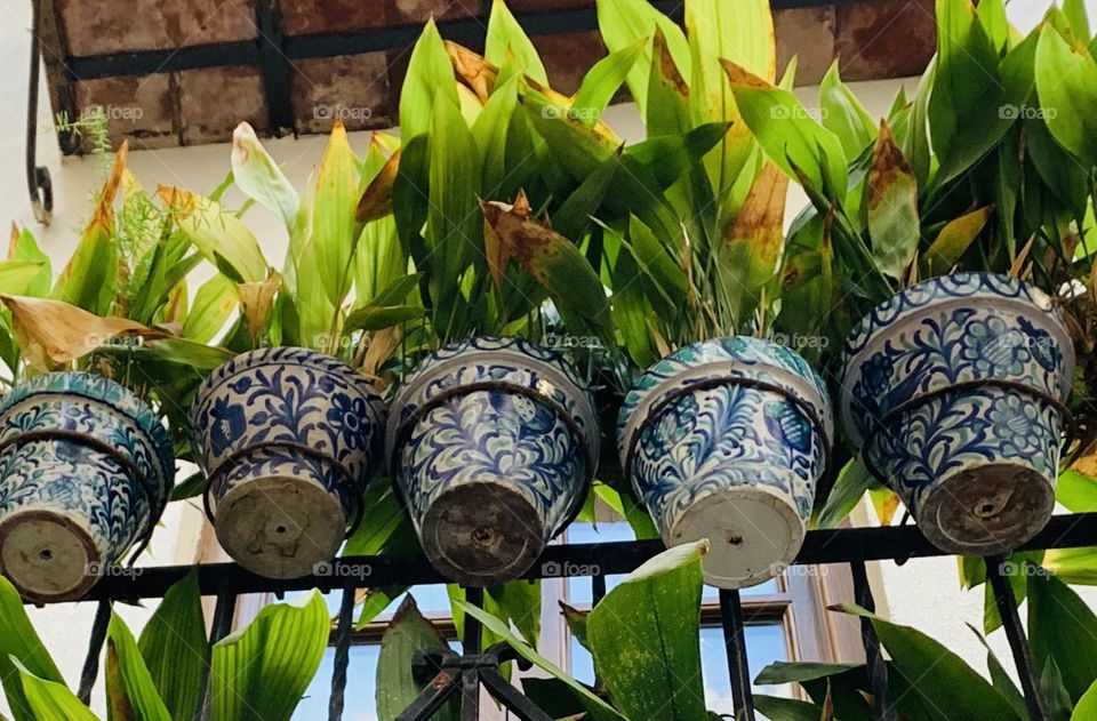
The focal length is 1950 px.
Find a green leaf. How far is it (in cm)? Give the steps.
Position in the image: (451, 213)
Edges: (447, 338), (451, 103)
Apparent span = sqrt((451 - 447)**2 + (338 - 103)**2) = 235 px
Physical span ~ 23.6 cm
Depth = focal length * physical span / apparent span = 1950 * 23.6 / 235 = 195.8 cm
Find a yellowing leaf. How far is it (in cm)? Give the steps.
Position in the image: (891, 207)
Edges: (886, 121), (897, 279)
Apparent span = sqrt((897 - 886)**2 + (279 - 121)**2) = 158 px
Physical span ~ 15.5 cm
Depth = focal length * physical span / apparent span = 1950 * 15.5 / 158 = 191.3 cm
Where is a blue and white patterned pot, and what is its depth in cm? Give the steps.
Position in the image: (962, 406)
Edges: (942, 278), (985, 554)
Apparent span = sqrt((985 - 942)**2 + (554 - 278)**2) = 279 px
Physical span ~ 25.2 cm
Depth = focal length * physical span / apparent span = 1950 * 25.2 / 279 = 176.1 cm
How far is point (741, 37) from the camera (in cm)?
201.3
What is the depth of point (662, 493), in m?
1.718
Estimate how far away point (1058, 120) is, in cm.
188.5
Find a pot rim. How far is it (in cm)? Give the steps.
Position in the image: (942, 301)
Edges: (843, 349), (1049, 301)
Apparent span = sqrt((1049 - 843)**2 + (349 - 301)**2) = 212 px
Physical span ~ 19.5 cm
Depth = focal length * physical span / apparent span = 1950 * 19.5 / 212 = 179.4 cm
